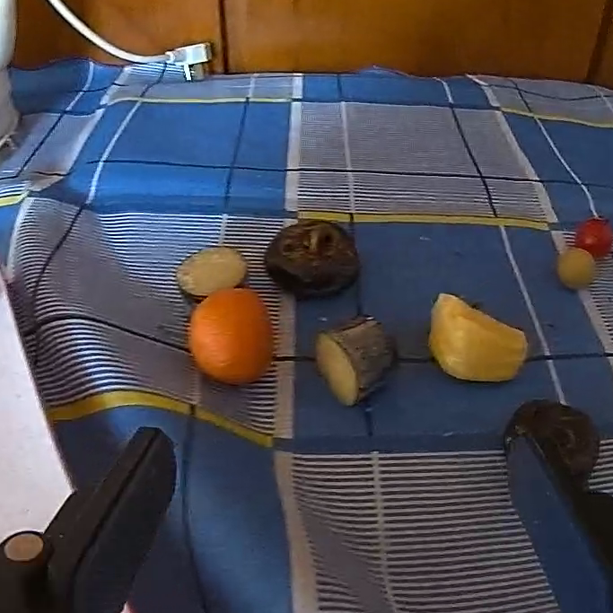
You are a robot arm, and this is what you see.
Compared with the small tan fruit at pixel (x=471, y=347), which side is the tangerine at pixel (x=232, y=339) on in the image, left or right?

left

Is the tangerine too wide for a parallel gripper with a 0.02 meters stroke? Write 1 for yes and 0 for no.

1

Is the small tan fruit at pixel (x=471, y=347) too wide for a parallel gripper with a 0.02 meters stroke? Write 1 for yes and 0 for no.

1

